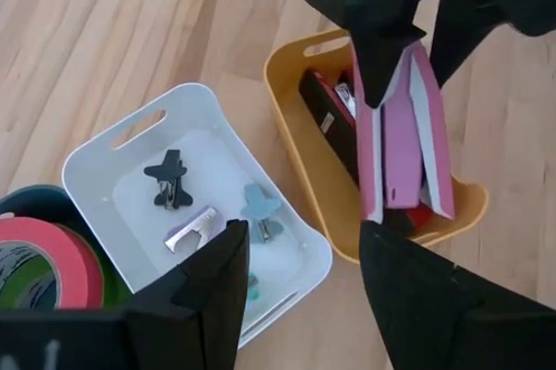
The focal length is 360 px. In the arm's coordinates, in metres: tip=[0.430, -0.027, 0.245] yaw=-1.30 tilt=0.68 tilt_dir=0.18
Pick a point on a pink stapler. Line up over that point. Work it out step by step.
Pink stapler: at (406, 129)
Going straight down, the gripper lands at: (268, 280)
Gap right in the image ≈ 0.104 m
Gap up in the image ≈ 0.109 m
Image right, in the arm's axes = (cos(yaw), sin(yaw)) = (cos(-1.30), sin(-1.30)) = (0.267, -0.964)
Image up, in the arm's axes = (-sin(yaw), cos(yaw)) = (0.964, 0.267)
Move = gap right × image right + gap up × image up = 0.104 × (0.267, -0.964) + 0.109 × (0.964, 0.267) = (0.133, -0.071) m
Goal = tip + move = (0.430, -0.027) + (0.133, -0.071) = (0.563, -0.098) m
Length of the move = √(0.133² + (-0.071)²) = 0.151 m
Lined up to begin with (within 0.02 m)? 0.151 ≥ 0.02, so no
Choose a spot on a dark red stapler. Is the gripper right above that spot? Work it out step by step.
Dark red stapler: at (324, 104)
Going straight down, the gripper lands at: (268, 280)
Gap right in the image ≈ 0.055 m
Gap up in the image ≈ 0.166 m
Image right, in the arm's axes = (cos(yaw), sin(yaw)) = (cos(-1.30), sin(-1.30)) = (0.267, -0.964)
Image up, in the arm's axes = (-sin(yaw), cos(yaw)) = (0.964, 0.267)
Move = gap right × image right + gap up × image up = 0.055 × (0.267, -0.964) + 0.166 × (0.964, 0.267) = (0.175, -0.009) m
Goal = tip + move = (0.430, -0.027) + (0.175, -0.009) = (0.605, -0.036) m
Length of the move = √(0.175² + (-0.009)²) = 0.175 m
Lined up (within 0.02 m)? 0.175 ≥ 0.02, so no
